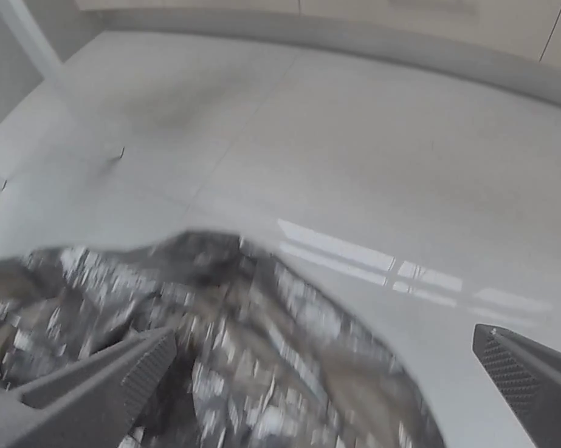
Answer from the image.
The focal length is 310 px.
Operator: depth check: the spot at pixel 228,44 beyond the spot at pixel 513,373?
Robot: yes
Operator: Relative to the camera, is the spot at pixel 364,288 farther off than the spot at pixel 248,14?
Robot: no
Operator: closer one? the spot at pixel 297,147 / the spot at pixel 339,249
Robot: the spot at pixel 339,249
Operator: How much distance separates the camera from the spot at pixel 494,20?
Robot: 36.1 cm
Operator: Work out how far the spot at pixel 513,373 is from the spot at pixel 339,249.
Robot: 34.9 cm
